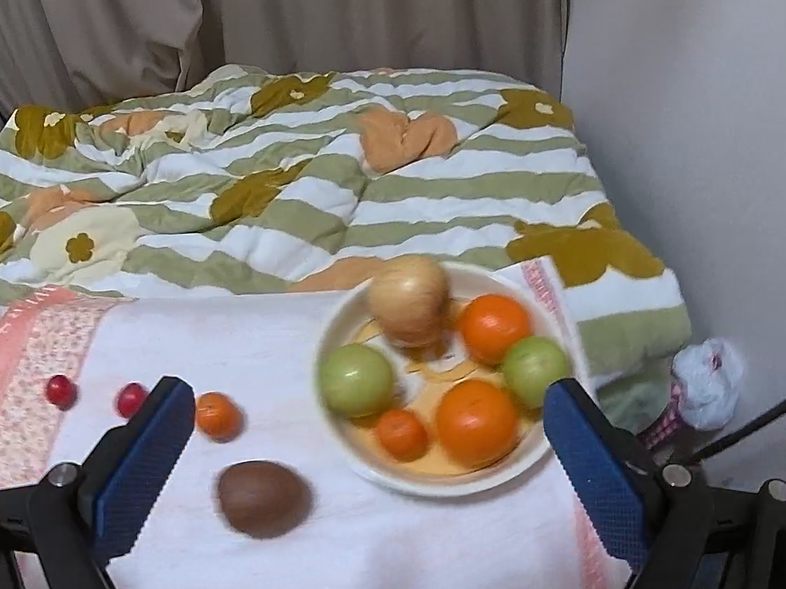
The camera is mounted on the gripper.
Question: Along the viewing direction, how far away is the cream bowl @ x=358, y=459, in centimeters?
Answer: The cream bowl @ x=358, y=459 sits about 26.2 cm away.

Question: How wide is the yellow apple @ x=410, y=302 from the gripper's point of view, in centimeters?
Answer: Best guess: 6.3 cm.

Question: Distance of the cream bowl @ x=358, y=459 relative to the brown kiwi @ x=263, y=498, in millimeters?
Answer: Approximately 68 mm.

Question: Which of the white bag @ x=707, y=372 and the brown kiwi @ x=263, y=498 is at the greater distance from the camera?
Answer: That's the white bag.

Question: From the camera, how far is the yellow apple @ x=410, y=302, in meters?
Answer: I'd estimate 0.307 m.

